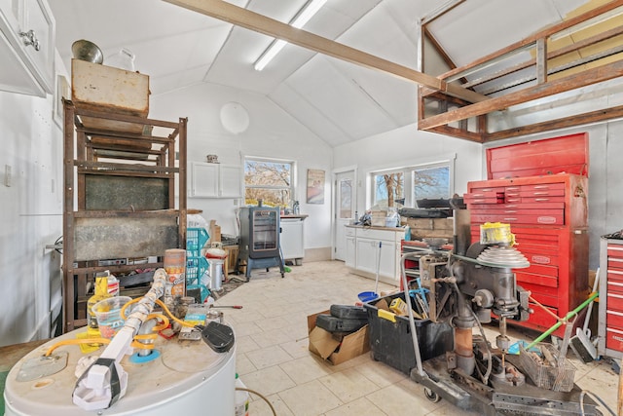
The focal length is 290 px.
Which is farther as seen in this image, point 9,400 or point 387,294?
point 387,294

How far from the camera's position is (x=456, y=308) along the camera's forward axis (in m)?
1.80

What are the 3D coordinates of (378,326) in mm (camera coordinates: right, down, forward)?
(527, 938, 2260)

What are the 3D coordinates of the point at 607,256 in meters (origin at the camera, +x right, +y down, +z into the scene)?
(2.38, 0.39, 2.29)

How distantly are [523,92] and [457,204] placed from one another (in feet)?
4.23

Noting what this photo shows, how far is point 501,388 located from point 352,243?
3853 millimetres

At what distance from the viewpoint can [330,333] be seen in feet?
7.78

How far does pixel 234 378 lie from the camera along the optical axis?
1045mm

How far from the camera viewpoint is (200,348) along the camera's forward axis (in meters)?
1.02

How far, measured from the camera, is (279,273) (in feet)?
17.9

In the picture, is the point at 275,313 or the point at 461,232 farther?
the point at 275,313

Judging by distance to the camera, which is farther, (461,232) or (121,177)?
(121,177)

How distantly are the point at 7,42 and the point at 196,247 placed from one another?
2409 mm

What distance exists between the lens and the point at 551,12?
2725mm

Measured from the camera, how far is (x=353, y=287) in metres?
4.46

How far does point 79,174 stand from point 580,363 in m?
4.29

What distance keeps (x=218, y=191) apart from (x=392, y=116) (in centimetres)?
348

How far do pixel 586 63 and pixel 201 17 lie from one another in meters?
3.88

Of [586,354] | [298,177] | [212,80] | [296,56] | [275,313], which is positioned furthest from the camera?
[298,177]

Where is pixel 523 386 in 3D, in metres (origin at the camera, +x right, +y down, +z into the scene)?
(1.21, 1.02, 1.64)

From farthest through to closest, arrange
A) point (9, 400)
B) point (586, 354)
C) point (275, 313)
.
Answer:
point (275, 313), point (586, 354), point (9, 400)

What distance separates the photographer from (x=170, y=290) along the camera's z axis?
4.58 ft

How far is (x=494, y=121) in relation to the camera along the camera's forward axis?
149 inches
